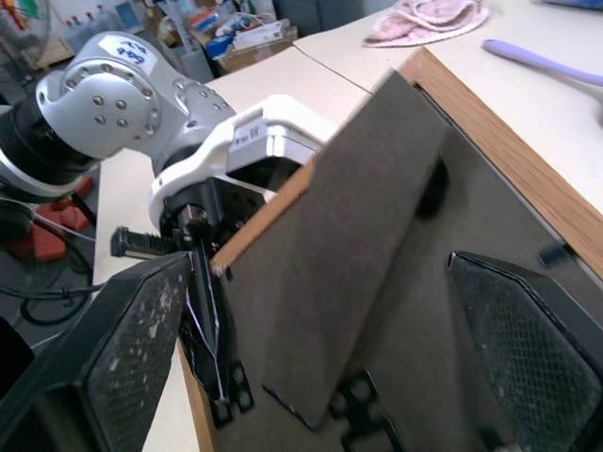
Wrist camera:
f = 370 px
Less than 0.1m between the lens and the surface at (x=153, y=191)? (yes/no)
No.
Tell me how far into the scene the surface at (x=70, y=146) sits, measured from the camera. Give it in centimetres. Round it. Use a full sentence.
From the lens, the surface at (x=70, y=146) is about 22cm away.
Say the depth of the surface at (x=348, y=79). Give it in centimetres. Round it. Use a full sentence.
The surface at (x=348, y=79) is at a depth of 55cm.
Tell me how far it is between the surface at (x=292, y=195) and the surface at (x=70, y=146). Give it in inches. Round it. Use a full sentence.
Taking depth into account, the surface at (x=292, y=195) and the surface at (x=70, y=146) are 6in apart.
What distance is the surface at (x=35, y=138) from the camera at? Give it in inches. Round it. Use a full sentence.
From the viewpoint of this photo, the surface at (x=35, y=138) is 9in away.
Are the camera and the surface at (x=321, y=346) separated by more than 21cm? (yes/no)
No.
